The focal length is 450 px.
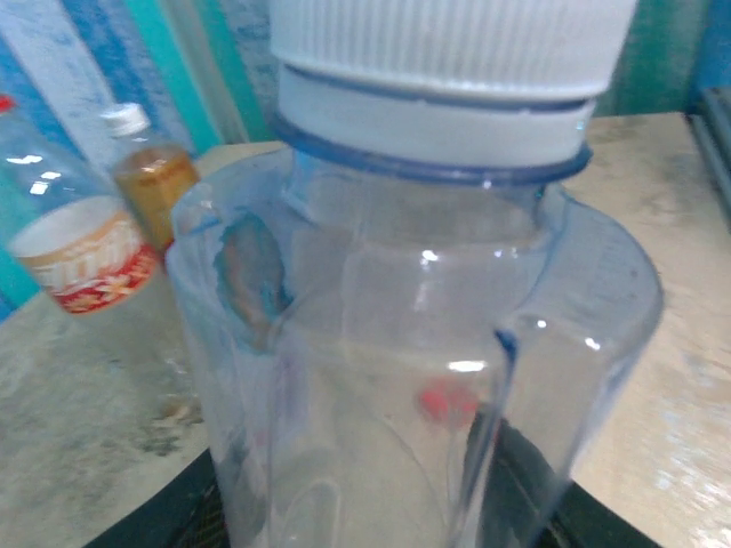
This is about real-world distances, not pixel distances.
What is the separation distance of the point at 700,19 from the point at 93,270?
2.203 ft

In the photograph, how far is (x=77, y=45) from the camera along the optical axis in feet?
1.910

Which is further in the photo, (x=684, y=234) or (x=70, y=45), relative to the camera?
(x=70, y=45)

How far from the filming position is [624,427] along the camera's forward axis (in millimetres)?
259

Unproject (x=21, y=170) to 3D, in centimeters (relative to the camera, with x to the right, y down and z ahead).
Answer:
(-17.6, -5.3, 22.4)

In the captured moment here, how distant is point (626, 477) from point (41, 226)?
1.110 feet

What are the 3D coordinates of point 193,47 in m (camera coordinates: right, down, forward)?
(-0.288, -0.377, 0.732)

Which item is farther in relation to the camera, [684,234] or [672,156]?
[672,156]

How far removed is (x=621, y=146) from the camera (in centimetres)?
49.6

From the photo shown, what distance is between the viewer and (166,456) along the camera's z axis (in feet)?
1.030

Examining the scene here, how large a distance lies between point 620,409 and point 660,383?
3.3 cm

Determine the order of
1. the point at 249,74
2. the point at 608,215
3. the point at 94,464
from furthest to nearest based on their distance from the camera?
1. the point at 249,74
2. the point at 608,215
3. the point at 94,464

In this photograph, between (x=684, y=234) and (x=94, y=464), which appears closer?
(x=94, y=464)

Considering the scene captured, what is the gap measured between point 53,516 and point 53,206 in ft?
0.700

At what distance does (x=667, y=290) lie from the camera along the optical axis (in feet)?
1.074

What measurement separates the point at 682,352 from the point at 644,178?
225 mm

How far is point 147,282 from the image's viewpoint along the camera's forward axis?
277 mm

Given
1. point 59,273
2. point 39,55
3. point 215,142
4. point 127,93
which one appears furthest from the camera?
point 215,142

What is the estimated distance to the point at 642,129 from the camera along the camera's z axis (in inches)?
20.26

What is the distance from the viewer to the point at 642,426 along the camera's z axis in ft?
0.843

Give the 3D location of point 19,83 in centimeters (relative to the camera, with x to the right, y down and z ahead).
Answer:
(-41.3, -22.7, 52.4)

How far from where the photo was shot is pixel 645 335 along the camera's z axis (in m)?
0.306

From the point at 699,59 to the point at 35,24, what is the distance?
81.1cm
